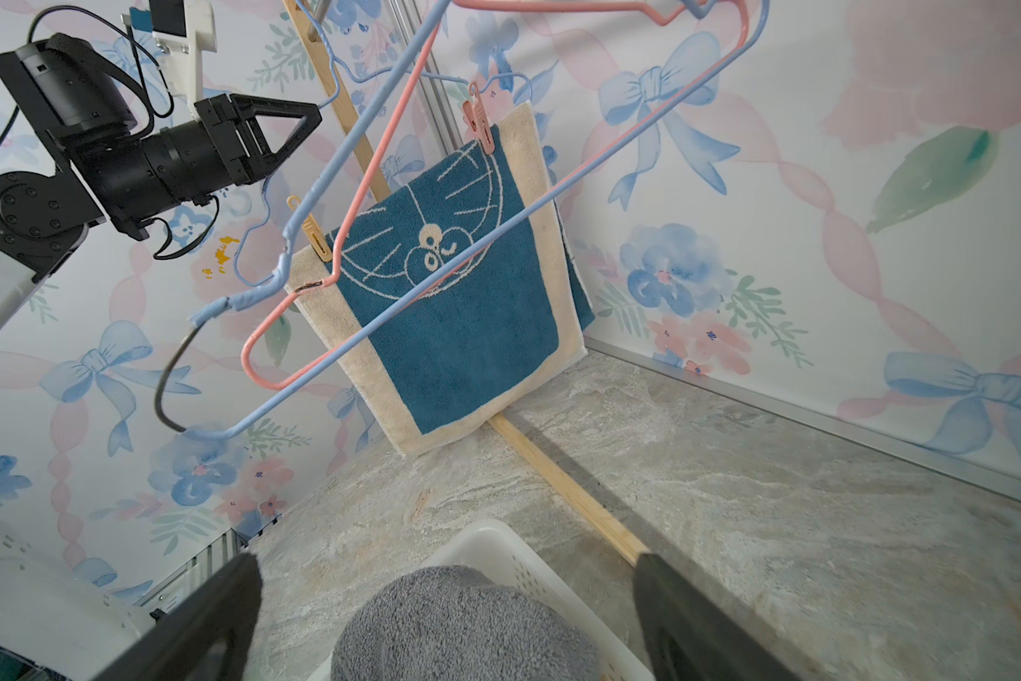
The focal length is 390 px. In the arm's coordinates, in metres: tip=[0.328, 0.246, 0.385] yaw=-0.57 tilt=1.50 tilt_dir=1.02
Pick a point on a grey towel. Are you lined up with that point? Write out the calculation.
Grey towel: at (462, 631)
Where the gripper would land if lowered straight down: below the picture
Error right in the picture ≈ -0.072 m
Error up in the picture ≈ 0.090 m
Picture right, in the arm's axes = (cos(yaw), sin(yaw)) = (cos(-0.57), sin(-0.57)) = (0.842, -0.540)
Picture up, in the arm's axes = (-sin(yaw), cos(yaw)) = (0.540, 0.842)
Move = error right * picture right + error up * picture up = -0.072 * (0.842, -0.540) + 0.090 * (0.540, 0.842) = (-0.012, 0.115) m
Target = tip + move = (0.328, 0.246) + (-0.012, 0.115) = (0.316, 0.361) m
Length of the move = sqrt((-0.012)^2 + 0.115^2) = 0.116 m
Lined up (within 0.02 m)? 0.116 >= 0.02, so no
